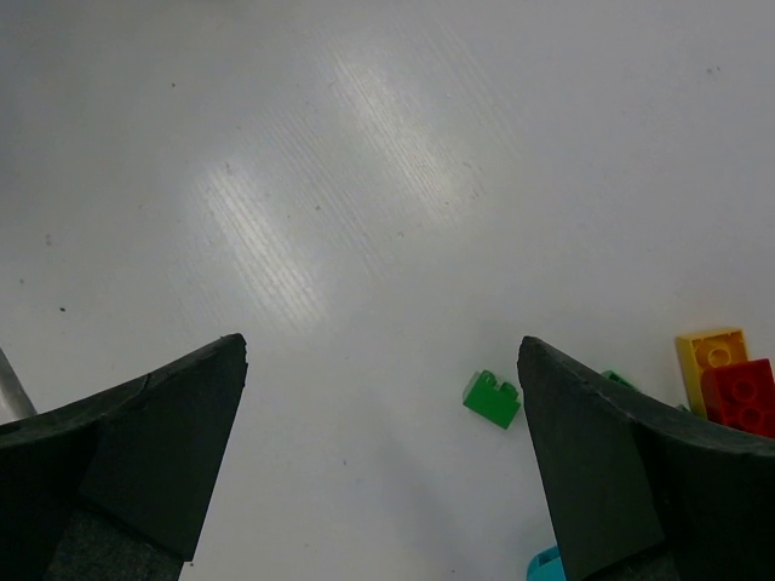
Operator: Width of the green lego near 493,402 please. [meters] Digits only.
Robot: 0.023
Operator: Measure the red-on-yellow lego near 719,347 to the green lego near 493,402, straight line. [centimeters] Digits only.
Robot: 14.1
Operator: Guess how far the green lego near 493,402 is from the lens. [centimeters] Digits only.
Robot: 29.8
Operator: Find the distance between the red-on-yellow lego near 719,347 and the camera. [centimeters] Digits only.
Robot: 28.7
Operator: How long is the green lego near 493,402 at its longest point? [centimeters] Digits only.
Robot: 3.3
